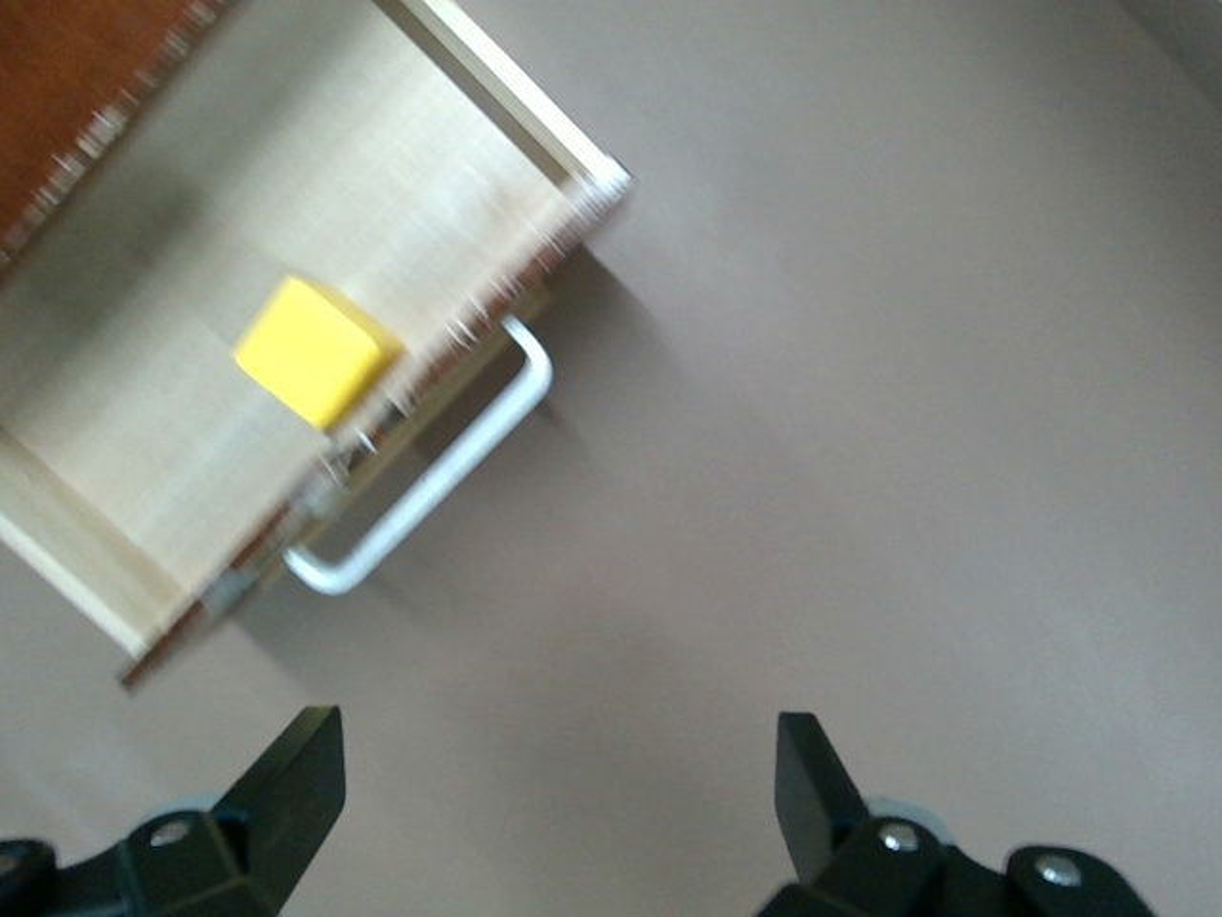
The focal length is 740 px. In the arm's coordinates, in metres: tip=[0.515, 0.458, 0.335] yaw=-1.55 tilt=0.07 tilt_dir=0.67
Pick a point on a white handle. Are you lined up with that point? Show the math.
White handle: pixel (524, 392)
Where the gripper would land: (617, 519)
Gap right in the picture ~ -0.038 m
Gap up in the picture ~ 0.082 m
Picture right, in the arm's axes = (cos(yaw), sin(yaw)) = (cos(-1.55), sin(-1.55)) = (0.021, -1.000)
Picture up, in the arm's axes = (-sin(yaw), cos(yaw)) = (1.000, 0.021)
Move = gap right * picture right + gap up * picture up = -0.038 * (0.021, -1.000) + 0.082 * (1.000, 0.021) = (0.081, 0.040) m
Goal = tip + move = (0.515, 0.458) + (0.081, 0.040) = (0.596, 0.498) m
Distance to move = sqrt(0.081**2 + 0.040**2) = 0.090 m
Lined up (within 0.02 m)? 0.090 >= 0.02, so no
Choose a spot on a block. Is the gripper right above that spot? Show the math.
Block: pixel (312, 348)
Where the gripper would land: (617, 519)
Gap right in the picture ~ -0.132 m
Gap up in the picture ~ 0.103 m
Picture right, in the arm's axes = (cos(yaw), sin(yaw)) = (cos(-1.55), sin(-1.55)) = (0.021, -1.000)
Picture up, in the arm's axes = (-sin(yaw), cos(yaw)) = (1.000, 0.021)
Move = gap right * picture right + gap up * picture up = -0.132 * (0.021, -1.000) + 0.103 * (1.000, 0.021) = (0.100, 0.134) m
Goal = tip + move = (0.515, 0.458) + (0.100, 0.134) = (0.615, 0.592) m
Distance to move = sqrt(0.100**2 + 0.134**2) = 0.167 m
Lined up (within 0.02 m)? 0.167 >= 0.02, so no
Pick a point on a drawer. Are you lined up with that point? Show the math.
Drawer: pixel (363, 148)
Where the gripper would land: (617, 519)
Gap right in the picture ~ -0.121 m
Gap up in the picture ~ 0.208 m
Picture right, in the arm's axes = (cos(yaw), sin(yaw)) = (cos(-1.55), sin(-1.55)) = (0.021, -1.000)
Picture up, in the arm's axes = (-sin(yaw), cos(yaw)) = (1.000, 0.021)
Move = gap right * picture right + gap up * picture up = -0.121 * (0.021, -1.000) + 0.208 * (1.000, 0.021) = (0.205, 0.125) m
Goal = tip + move = (0.515, 0.458) + (0.205, 0.125) = (0.720, 0.583) m
Distance to move = sqrt(0.205**2 + 0.125**2) = 0.240 m
Lined up (within 0.02 m)? 0.240 >= 0.02, so no
